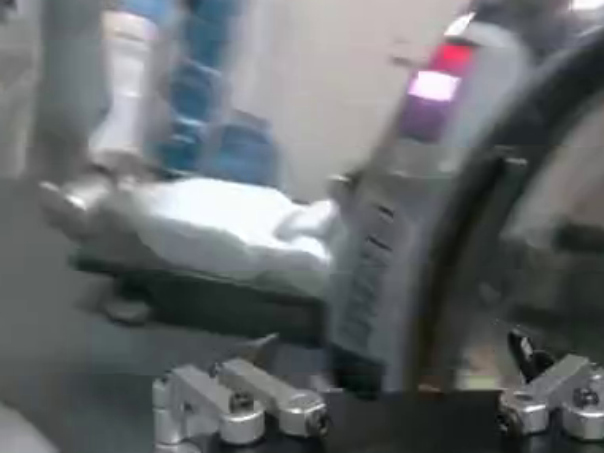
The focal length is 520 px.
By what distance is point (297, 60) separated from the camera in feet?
10.907

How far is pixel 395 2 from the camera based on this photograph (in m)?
3.158

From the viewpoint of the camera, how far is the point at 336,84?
3.309 meters

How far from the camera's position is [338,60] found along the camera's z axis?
3.283 metres

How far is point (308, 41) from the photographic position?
329.4 centimetres

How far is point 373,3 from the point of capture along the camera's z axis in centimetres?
318.5

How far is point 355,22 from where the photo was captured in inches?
126.98
